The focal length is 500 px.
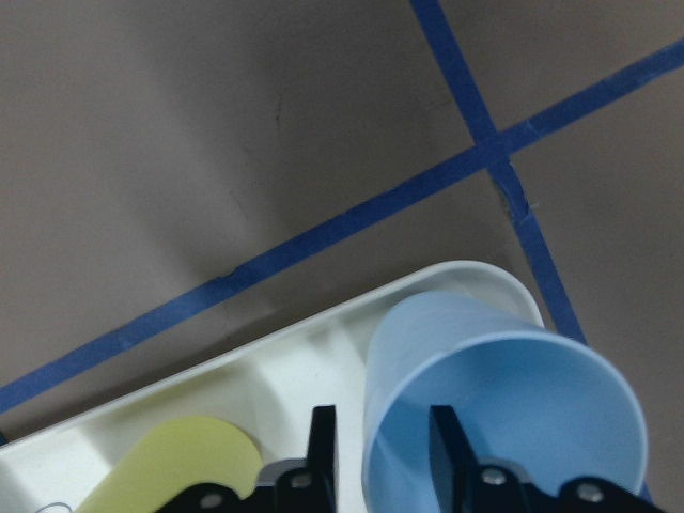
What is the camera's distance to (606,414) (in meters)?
0.169

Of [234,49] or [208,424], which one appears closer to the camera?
[234,49]

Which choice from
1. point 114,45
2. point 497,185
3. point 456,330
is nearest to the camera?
point 456,330

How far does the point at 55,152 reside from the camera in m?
0.195

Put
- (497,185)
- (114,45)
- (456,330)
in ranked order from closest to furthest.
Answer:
(456,330), (114,45), (497,185)

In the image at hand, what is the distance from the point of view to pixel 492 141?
0.207m

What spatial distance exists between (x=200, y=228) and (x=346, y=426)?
11.2cm

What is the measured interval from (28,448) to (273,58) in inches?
7.70

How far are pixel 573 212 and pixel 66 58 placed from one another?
8.37 inches

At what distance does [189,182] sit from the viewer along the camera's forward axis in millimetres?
202

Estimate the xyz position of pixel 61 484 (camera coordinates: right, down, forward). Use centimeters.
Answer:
(-12.9, 10.2, 22.2)

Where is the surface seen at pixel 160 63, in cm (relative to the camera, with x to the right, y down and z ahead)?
(-7.2, -7.4, 19.0)

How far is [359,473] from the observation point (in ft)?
0.784

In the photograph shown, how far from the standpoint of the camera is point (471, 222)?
21.4cm

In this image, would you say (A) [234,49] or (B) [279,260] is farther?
(B) [279,260]

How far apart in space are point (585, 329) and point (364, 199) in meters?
0.120

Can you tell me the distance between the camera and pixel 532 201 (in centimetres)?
21.4

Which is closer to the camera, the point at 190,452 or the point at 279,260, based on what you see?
the point at 190,452

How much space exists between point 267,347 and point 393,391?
0.294ft

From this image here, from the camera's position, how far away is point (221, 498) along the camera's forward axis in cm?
10.5

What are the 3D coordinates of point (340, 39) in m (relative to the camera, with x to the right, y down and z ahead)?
(-0.004, -0.084, 0.193)

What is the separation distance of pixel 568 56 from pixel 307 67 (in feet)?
0.343

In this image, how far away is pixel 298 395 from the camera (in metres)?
0.225
